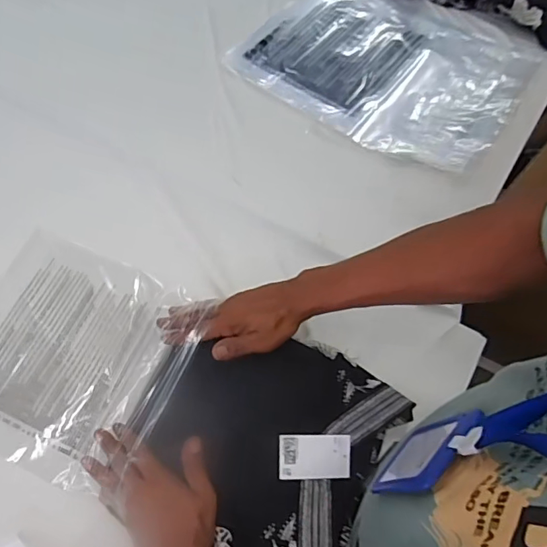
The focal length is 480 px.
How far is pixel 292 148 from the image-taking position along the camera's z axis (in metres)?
0.75

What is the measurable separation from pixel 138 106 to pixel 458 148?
51.0 centimetres

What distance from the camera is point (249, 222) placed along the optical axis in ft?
2.26

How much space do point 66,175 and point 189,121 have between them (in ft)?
0.70

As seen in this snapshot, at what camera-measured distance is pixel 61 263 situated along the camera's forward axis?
0.64 m

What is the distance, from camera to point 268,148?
745mm

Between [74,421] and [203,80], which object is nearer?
[74,421]

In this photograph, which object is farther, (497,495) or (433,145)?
(433,145)

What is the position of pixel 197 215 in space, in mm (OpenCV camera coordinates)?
(-112, -81, 684)

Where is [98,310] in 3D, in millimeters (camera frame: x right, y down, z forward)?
(-237, 49, 614)

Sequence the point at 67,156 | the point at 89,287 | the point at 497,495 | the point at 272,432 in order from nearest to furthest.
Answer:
the point at 497,495
the point at 272,432
the point at 89,287
the point at 67,156

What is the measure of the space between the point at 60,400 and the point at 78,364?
5.1cm

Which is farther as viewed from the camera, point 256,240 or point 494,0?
point 494,0

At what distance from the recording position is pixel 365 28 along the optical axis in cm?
89.9

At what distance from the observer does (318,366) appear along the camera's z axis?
55.3 cm

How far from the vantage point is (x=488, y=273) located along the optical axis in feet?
1.45

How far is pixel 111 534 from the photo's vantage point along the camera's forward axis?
1.594ft

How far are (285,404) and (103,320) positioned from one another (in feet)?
0.88

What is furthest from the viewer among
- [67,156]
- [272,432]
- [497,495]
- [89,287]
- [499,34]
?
[499,34]

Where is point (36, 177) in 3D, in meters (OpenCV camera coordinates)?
(-0.382, -0.154, 0.740)

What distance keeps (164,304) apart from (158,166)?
0.24m

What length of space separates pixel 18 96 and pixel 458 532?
898mm

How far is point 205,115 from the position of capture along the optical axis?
2.532 ft
